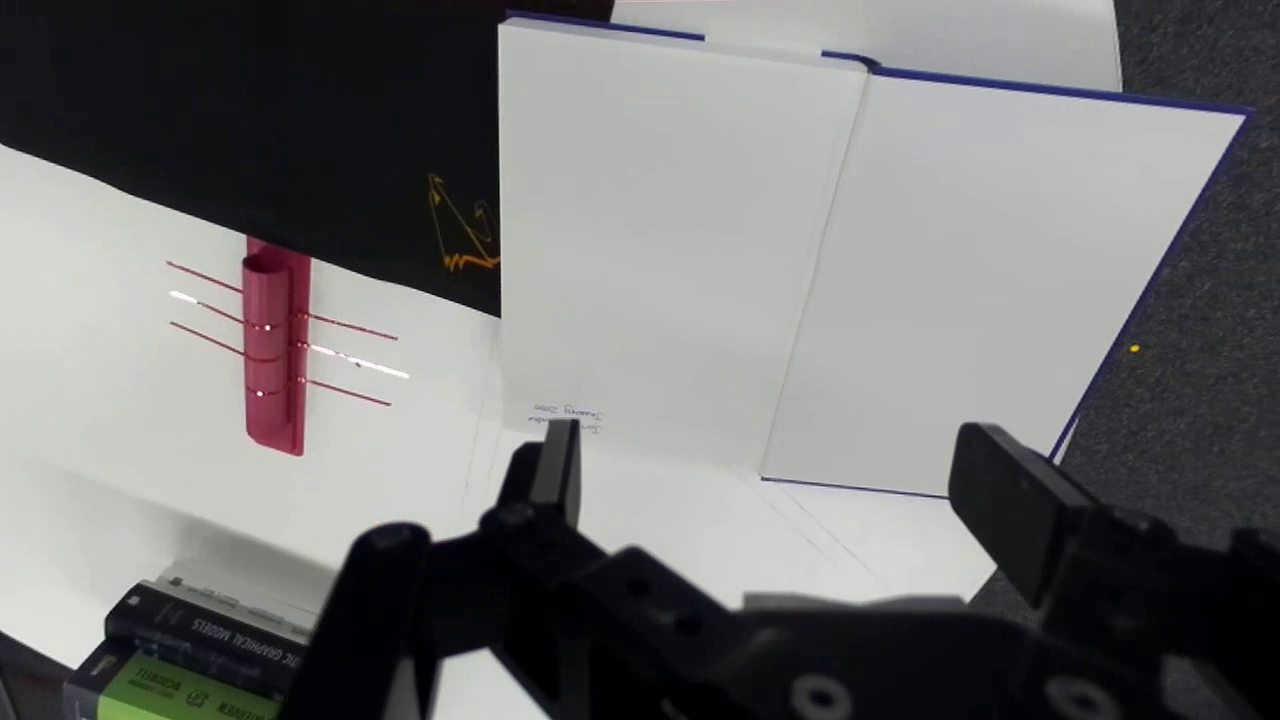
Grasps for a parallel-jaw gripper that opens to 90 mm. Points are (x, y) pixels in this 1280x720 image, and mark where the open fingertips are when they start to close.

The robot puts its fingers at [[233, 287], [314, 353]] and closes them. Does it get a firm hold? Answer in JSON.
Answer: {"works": true}

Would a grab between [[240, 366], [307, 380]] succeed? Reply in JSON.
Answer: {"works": true}

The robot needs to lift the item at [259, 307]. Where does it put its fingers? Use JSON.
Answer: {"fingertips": [[235, 341], [314, 373]]}

